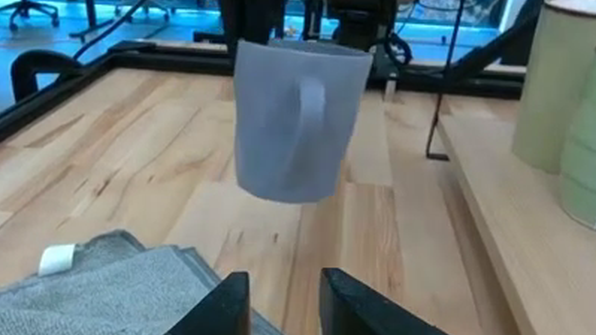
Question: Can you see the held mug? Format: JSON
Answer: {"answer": true}

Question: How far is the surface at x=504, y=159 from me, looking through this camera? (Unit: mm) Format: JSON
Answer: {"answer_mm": 427}

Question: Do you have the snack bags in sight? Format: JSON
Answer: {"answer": false}

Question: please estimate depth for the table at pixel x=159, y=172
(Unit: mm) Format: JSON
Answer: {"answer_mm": 453}

